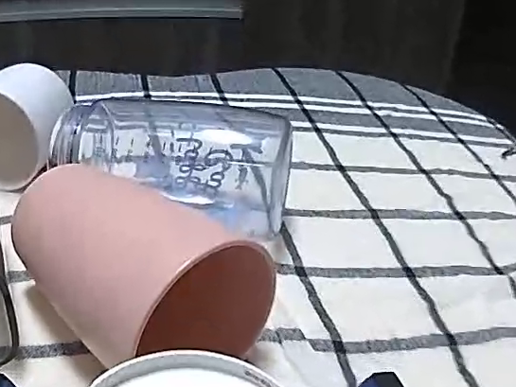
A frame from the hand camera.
If the image were rotated 180 degrees, which side of the white cup at (x=2, y=120) would the pink cup at (x=133, y=270) be on, right or left?
(A) left
(B) right
Answer: (A) left
A person stands opposite the camera, facing it. Is 'reach right from the pink cup at (x=133, y=270)' the right advice for getting the white cup at (x=2, y=120)?
(A) yes
(B) no
Answer: (A) yes
In a depth map coloured red for near and blue for far, would the pink cup at (x=133, y=270) be bluer than the white cup at (x=2, y=120)?
(A) yes
(B) no
Answer: (B) no
Would the pink cup at (x=133, y=270) need a longer hook than the white cup at (x=2, y=120) to pull it in to the camera?
(A) yes
(B) no
Answer: (B) no
To put the checked cloth at (x=438, y=253) dead centre, is aiming the camera a bit more to the right the correct fix?
(A) yes
(B) no
Answer: (A) yes
